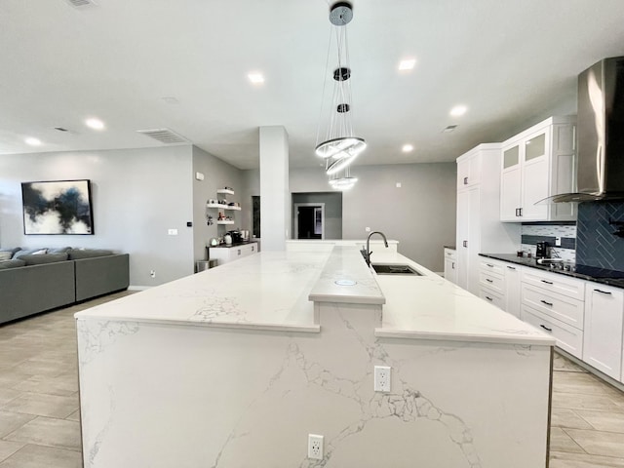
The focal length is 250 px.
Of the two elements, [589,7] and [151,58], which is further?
[151,58]

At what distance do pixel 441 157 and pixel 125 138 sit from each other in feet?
21.4

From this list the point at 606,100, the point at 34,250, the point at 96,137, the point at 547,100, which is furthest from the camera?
the point at 34,250

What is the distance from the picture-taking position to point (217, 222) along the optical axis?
571 centimetres

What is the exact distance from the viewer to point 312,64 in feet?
7.89

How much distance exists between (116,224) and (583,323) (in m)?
7.23

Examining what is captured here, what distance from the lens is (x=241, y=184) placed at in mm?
7188

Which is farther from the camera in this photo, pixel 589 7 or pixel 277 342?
pixel 589 7

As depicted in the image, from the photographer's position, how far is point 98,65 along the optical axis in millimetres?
2447

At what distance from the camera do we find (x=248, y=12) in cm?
182

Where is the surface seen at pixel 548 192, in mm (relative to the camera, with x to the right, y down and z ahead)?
(2734, -479, 2912)

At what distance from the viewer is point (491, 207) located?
3805 millimetres

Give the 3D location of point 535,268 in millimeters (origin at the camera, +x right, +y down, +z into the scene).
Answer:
(2433, 376, 2738)

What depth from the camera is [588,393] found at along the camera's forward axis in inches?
79.0

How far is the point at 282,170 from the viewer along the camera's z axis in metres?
3.91

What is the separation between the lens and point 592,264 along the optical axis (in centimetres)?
272

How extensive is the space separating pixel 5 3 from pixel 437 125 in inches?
182

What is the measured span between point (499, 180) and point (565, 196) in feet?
4.38

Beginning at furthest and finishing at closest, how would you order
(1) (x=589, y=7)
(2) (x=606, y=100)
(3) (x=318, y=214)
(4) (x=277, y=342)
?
(3) (x=318, y=214)
(2) (x=606, y=100)
(1) (x=589, y=7)
(4) (x=277, y=342)

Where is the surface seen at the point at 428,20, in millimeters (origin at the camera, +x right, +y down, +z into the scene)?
(873, -1597, 1888)

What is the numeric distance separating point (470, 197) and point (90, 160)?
7.37 meters

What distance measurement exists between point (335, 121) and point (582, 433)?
154 inches

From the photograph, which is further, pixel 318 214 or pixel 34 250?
pixel 318 214
